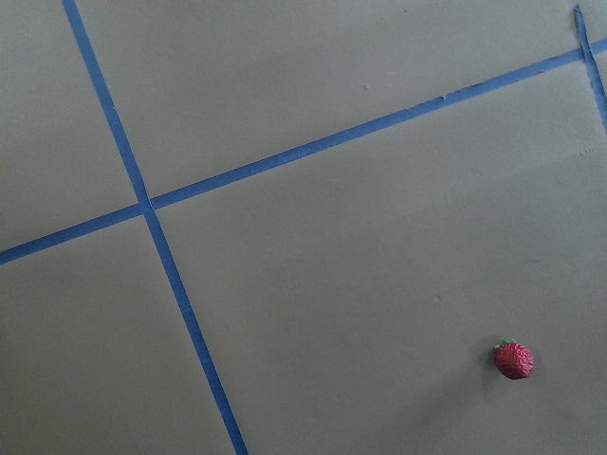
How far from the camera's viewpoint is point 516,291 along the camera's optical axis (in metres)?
0.387

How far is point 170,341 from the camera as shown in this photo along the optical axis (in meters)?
0.371

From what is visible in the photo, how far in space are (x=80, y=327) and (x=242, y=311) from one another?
0.134 meters

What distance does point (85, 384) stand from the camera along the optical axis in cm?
36.8

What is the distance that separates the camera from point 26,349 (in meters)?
0.363

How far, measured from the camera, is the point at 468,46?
1.230ft

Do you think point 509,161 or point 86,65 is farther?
point 509,161

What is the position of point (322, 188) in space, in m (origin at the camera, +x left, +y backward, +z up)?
(-0.016, -0.373, 0.035)

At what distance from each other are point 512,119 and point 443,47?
0.086 m

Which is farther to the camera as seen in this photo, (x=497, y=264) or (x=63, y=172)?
(x=497, y=264)

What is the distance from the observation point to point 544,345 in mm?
391

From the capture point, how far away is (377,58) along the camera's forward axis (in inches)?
14.60

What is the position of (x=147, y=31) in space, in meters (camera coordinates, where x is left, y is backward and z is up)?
(0.127, -0.358, 0.162)

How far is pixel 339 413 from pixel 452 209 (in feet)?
0.663

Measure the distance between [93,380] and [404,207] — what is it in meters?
0.300

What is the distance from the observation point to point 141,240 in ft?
1.199

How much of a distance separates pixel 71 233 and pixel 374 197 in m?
0.253

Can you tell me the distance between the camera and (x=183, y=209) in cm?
36.6

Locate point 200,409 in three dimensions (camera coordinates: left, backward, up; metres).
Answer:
(0.088, -0.375, -0.153)

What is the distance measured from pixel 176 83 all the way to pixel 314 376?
0.272m
